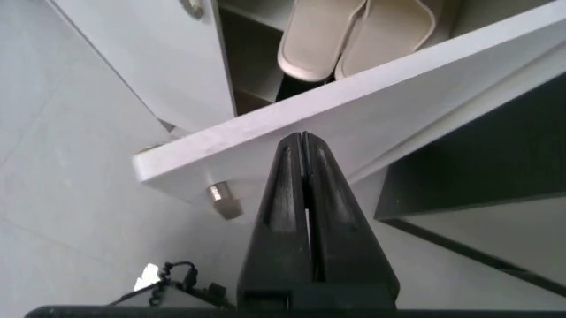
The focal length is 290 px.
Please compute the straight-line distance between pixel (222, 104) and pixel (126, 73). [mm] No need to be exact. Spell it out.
two hundred forty-three millimetres
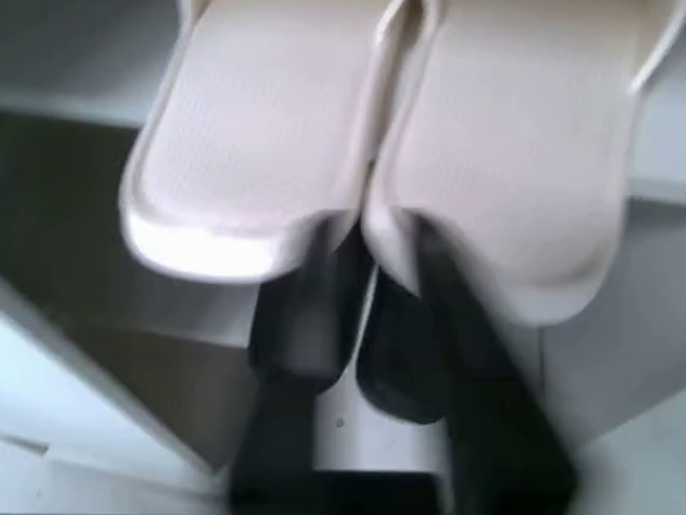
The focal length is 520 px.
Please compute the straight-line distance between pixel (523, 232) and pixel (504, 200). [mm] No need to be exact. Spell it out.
twelve millimetres
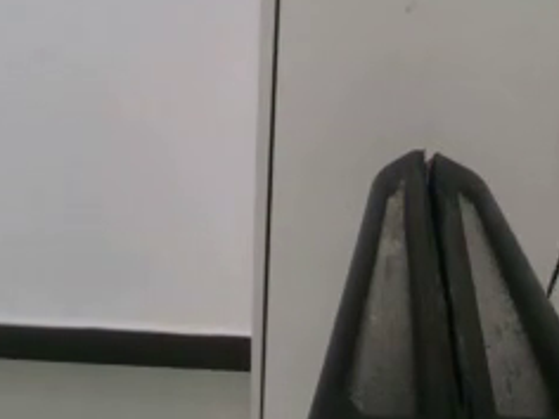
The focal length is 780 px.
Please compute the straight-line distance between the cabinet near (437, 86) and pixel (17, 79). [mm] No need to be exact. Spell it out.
five hundred one millimetres
